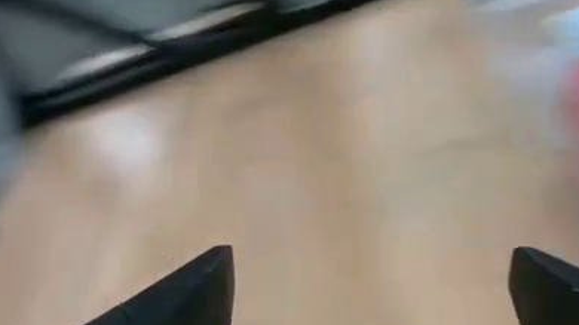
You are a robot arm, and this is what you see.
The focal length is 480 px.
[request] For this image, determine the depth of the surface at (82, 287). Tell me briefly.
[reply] 39.0 centimetres, roughly.
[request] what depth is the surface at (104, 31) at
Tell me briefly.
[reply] 68.6 centimetres.
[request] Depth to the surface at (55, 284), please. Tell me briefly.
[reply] About 40.6 centimetres from the camera.
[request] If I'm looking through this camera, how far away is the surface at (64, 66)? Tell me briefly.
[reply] Around 69.0 centimetres.
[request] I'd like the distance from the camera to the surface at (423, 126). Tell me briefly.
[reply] It's 38.1 centimetres away.
